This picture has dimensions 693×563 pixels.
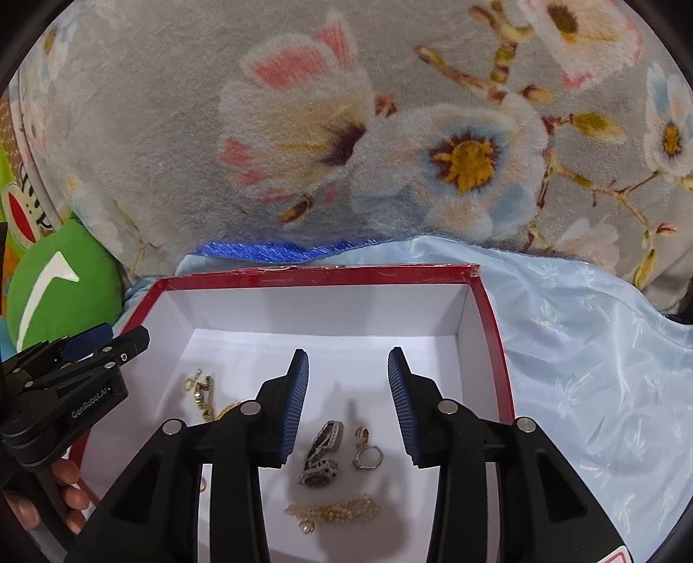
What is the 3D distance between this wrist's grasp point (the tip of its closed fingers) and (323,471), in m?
0.104

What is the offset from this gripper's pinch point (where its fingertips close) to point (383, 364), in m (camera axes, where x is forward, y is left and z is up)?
(0.109, -0.032, -0.031)

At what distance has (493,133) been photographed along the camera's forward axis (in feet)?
0.613

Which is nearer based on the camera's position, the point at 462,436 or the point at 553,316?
the point at 462,436

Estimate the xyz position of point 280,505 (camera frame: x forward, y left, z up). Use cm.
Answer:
(15.7, 5.4, -16.9)

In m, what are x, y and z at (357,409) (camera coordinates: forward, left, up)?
(0.212, -0.007, -0.100)

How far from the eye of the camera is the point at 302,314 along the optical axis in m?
0.250

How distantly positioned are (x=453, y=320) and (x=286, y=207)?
0.718ft

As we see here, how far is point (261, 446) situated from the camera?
6.4cm

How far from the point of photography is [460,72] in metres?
0.151

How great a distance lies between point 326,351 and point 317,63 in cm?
26.6

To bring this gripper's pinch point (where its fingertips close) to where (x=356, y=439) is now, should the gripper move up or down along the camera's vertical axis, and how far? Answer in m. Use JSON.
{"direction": "down", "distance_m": 0.083}

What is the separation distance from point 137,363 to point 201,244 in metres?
0.208

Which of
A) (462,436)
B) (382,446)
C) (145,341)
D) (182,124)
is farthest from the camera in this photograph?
(182,124)

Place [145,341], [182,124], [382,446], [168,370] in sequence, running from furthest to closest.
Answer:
1. [168,370]
2. [182,124]
3. [382,446]
4. [145,341]

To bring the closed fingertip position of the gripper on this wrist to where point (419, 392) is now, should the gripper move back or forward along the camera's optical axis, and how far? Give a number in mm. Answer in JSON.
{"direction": "back", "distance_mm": 43}

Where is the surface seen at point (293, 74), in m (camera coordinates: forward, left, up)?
(0.172, 0.047, 0.186)

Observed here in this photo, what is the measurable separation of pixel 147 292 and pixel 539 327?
1.334 ft

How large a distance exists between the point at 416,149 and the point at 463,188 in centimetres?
6.4

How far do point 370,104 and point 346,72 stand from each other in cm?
3.8

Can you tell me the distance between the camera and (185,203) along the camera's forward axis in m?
0.300

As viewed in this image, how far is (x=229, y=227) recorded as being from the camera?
334mm

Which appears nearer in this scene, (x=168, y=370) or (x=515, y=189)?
(x=515, y=189)

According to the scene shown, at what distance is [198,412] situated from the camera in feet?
0.735

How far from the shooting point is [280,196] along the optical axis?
28.5cm

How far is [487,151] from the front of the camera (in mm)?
203

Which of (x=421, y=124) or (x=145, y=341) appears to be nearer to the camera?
(x=145, y=341)
